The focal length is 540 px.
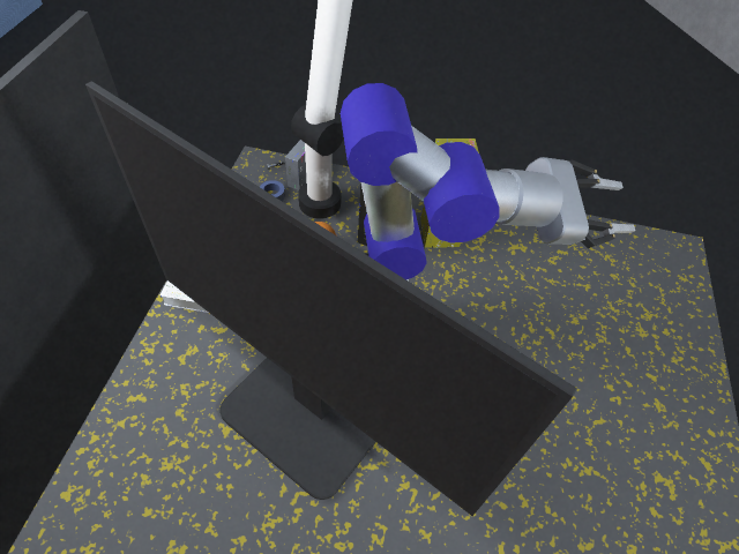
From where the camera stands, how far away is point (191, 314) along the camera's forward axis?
36.14 inches

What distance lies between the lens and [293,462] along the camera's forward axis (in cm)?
76.8

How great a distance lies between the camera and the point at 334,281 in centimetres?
48.1

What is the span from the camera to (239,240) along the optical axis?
1.822 ft

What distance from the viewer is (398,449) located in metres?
0.650

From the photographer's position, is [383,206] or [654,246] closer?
[383,206]

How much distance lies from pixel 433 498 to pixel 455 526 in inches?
1.83

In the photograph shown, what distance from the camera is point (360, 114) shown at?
595 millimetres

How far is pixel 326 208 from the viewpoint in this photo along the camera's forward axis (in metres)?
1.041

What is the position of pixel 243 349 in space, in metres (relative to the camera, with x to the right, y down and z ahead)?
(-0.207, 0.118, 0.883)

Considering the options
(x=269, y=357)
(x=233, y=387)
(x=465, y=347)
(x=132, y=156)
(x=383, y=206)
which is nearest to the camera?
(x=465, y=347)

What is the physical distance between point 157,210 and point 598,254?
807 millimetres

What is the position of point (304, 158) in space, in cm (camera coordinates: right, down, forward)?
(-12.9, -23.5, 107.0)

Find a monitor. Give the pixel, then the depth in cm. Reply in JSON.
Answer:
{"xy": [329, 331], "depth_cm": 55.8}

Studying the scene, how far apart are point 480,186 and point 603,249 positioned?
1.898ft

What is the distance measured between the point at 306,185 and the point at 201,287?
15.86 inches

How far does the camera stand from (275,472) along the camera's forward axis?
768 millimetres

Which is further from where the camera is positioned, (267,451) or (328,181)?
(328,181)
